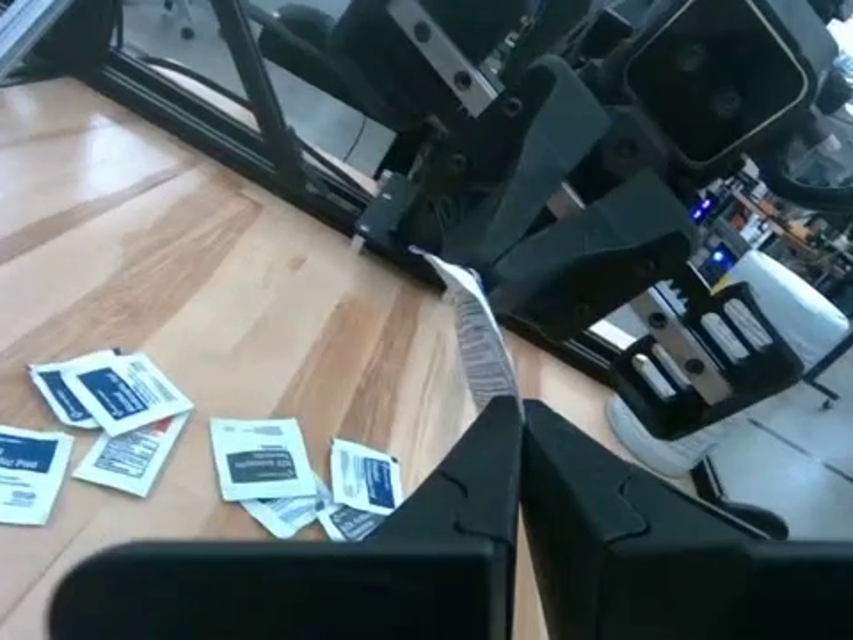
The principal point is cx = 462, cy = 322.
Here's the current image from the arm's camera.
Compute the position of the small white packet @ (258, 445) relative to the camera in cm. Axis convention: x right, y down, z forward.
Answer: (-11.9, 7.2, 33.6)
